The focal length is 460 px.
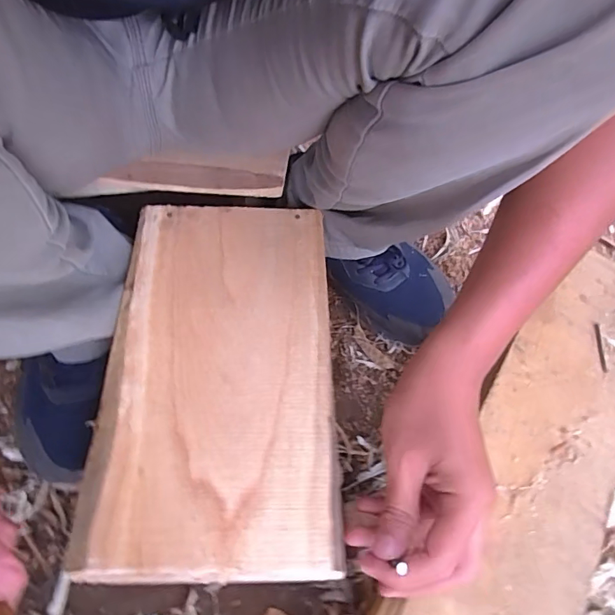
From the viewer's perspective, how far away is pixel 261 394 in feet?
1.165

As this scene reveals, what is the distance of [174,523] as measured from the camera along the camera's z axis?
0.992ft

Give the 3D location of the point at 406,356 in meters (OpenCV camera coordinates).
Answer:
(0.115, 0.057, 0.539)

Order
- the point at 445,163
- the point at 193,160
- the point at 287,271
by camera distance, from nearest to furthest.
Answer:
the point at 445,163, the point at 287,271, the point at 193,160

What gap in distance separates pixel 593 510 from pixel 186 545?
0.305 meters

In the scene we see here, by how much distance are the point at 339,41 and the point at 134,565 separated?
317 mm

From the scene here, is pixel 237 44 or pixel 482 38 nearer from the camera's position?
pixel 482 38

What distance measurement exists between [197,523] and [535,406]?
28.9cm

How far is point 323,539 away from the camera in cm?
30.2

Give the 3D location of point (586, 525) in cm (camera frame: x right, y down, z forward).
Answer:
(21.2, 16.5, 35.2)

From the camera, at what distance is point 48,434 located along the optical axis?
0.413m

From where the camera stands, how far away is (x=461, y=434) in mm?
276

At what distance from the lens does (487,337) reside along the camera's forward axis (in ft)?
0.970

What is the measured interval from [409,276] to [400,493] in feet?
0.955

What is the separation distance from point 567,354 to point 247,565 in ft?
1.108

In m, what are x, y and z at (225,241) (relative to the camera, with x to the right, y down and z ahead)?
(-0.078, -0.062, 0.437)

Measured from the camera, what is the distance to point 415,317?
0.511 metres

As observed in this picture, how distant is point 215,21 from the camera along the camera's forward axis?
0.999 feet

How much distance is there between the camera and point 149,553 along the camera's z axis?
0.956 ft

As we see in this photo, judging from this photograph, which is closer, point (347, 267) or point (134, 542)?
point (134, 542)

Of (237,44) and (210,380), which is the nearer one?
(237,44)

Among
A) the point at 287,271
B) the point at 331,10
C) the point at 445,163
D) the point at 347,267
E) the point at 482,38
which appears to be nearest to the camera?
the point at 482,38

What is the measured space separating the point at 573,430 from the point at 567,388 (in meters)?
0.038
